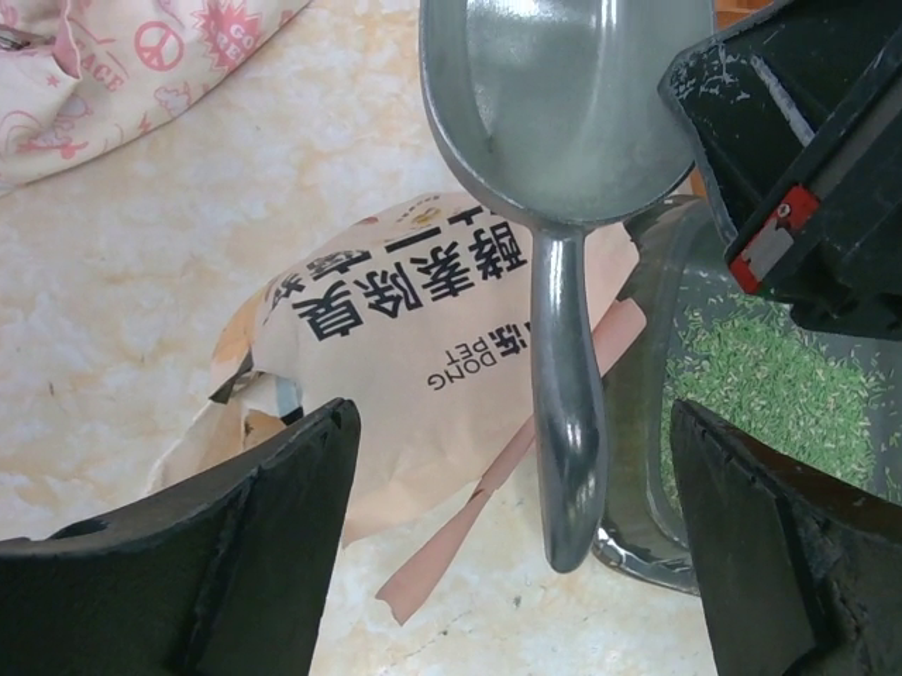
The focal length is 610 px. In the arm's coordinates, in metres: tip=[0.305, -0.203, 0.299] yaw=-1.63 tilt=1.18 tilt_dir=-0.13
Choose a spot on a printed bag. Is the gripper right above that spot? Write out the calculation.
Printed bag: pixel (44, 78)
Where the gripper would land: (467, 460)
Offset right in the picture ≈ -0.251 m
Offset up in the picture ≈ 0.229 m
Picture right, in the arm's axes = (cos(yaw), sin(yaw)) = (cos(-1.63), sin(-1.63)) = (-0.059, -0.998)
Picture up, in the arm's axes = (-sin(yaw), cos(yaw)) = (0.998, -0.059)
Move = offset right × picture right + offset up × picture up = -0.251 × (-0.059, -0.998) + 0.229 × (0.998, -0.059) = (0.243, 0.237) m
New position = tip + move = (0.305, -0.203) + (0.243, 0.237) = (0.548, 0.034) m
Length of the move = √(0.243² + 0.237²) = 0.339 m
Lined up (within 0.02 m)? 0.339 ≥ 0.02, so no
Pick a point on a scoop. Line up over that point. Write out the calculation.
Scoop: pixel (563, 144)
Where the gripper would land: (467, 460)
Offset right in the picture ≈ 0.017 m
Offset up in the picture ≈ 0.085 m
Picture right, in the arm's axes = (cos(yaw), sin(yaw)) = (cos(-1.63), sin(-1.63)) = (-0.059, -0.998)
Picture up, in the arm's axes = (-sin(yaw), cos(yaw)) = (0.998, -0.059)
Move = offset right × picture right + offset up × picture up = 0.017 × (-0.059, -0.998) + 0.085 × (0.998, -0.059) = (0.084, -0.022) m
New position = tip + move = (0.305, -0.203) + (0.084, -0.022) = (0.389, -0.225) m
Length of the move = √(0.084² + (-0.022)²) = 0.087 m
Lined up to begin with (within 0.02 m)? 0.087 ≥ 0.02, so no
